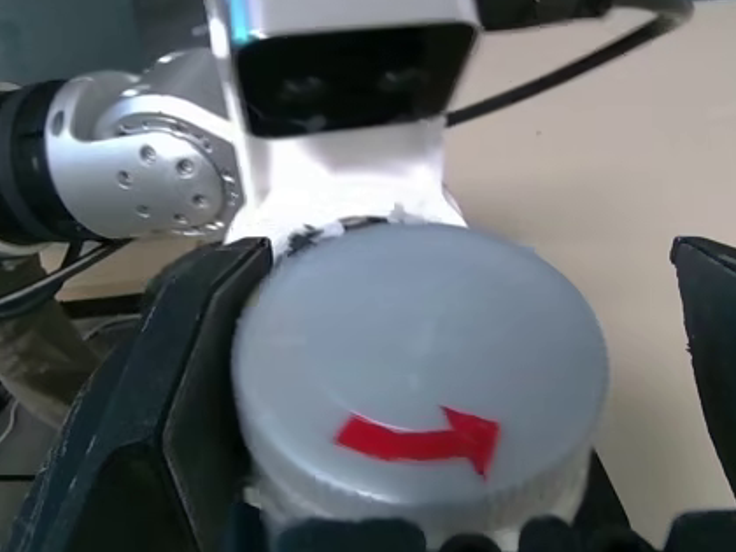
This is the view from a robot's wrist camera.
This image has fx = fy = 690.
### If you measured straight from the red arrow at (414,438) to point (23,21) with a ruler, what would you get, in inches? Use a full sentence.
The segment joining the red arrow at (414,438) and point (23,21) has a length of 45.4in.

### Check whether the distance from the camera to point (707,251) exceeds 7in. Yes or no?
No

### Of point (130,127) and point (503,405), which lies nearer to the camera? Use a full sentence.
Comparing how far point (130,127) and point (503,405) are from the camera, the nearer is point (503,405).

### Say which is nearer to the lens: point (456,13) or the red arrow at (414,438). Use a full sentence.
Between point (456,13) and the red arrow at (414,438), the one closer to the camera is the red arrow at (414,438).

